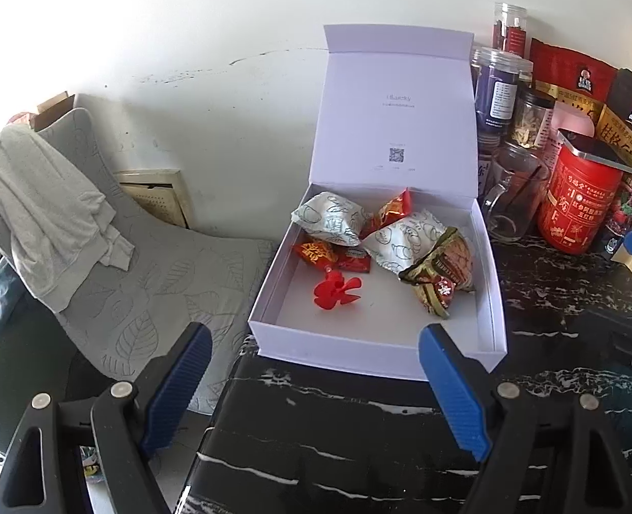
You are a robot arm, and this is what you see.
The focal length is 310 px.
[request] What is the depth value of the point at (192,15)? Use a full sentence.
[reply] As far as I can tell, the point at (192,15) is 476 mm from the camera.
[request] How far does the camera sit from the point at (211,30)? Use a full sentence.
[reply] The point at (211,30) lies at roughly 499 mm from the camera.
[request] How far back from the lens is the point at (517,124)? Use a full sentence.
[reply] The z-distance from the camera to the point at (517,124) is 347 mm.
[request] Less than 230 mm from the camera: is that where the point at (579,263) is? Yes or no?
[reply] no
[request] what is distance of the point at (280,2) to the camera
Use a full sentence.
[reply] The camera's distance to the point at (280,2) comes out to 438 mm.
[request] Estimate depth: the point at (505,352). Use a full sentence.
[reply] The scene depth at the point at (505,352) is 213 mm.
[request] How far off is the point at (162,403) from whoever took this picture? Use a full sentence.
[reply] Measured from the camera, the point at (162,403) is 72 mm away.
